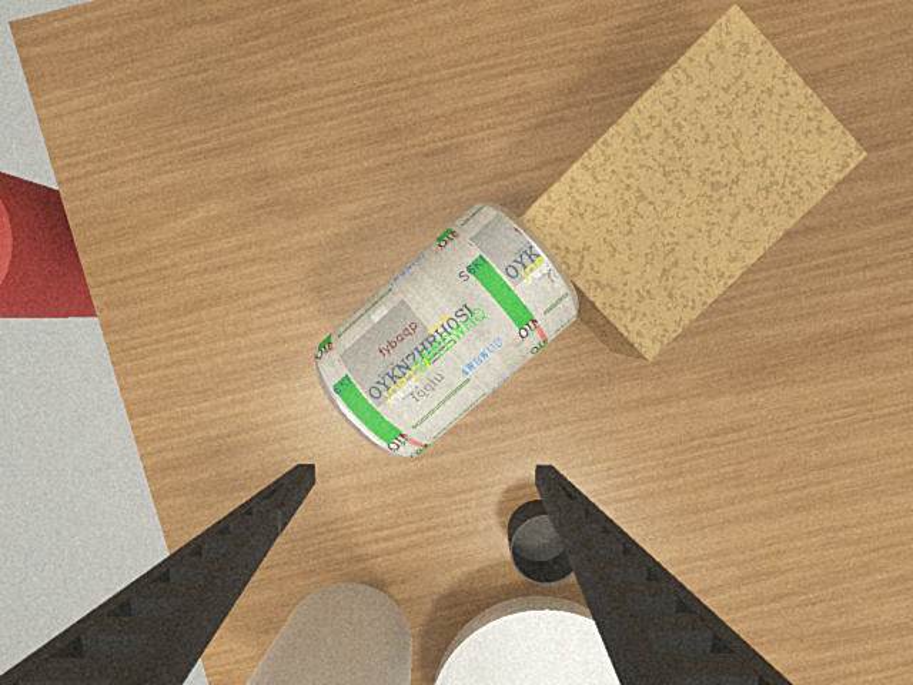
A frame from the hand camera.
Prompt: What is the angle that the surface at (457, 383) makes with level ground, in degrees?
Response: 31°

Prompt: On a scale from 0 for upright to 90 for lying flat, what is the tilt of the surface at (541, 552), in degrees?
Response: 88°

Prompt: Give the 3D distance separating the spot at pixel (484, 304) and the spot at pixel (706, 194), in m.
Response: 0.121m

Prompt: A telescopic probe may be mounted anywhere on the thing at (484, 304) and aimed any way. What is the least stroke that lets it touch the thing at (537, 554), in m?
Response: 0.075m

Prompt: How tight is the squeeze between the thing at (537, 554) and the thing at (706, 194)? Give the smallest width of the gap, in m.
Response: 0.098m

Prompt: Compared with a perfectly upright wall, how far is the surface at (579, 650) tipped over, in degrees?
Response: 90°

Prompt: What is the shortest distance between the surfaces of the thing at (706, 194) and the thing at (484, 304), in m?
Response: 0.004m

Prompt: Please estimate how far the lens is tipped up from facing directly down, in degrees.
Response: 4°

